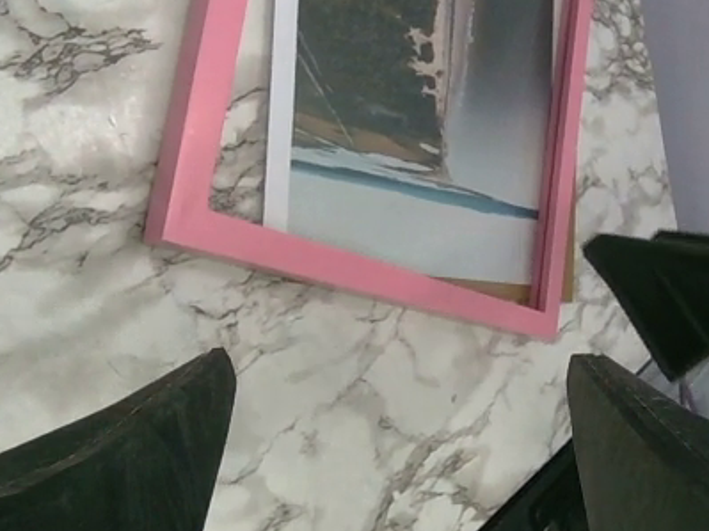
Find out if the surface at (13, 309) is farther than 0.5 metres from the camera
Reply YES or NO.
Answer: NO
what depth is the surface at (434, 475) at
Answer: Depth: 0.486 metres.
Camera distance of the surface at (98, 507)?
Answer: Roughly 0.093 metres.
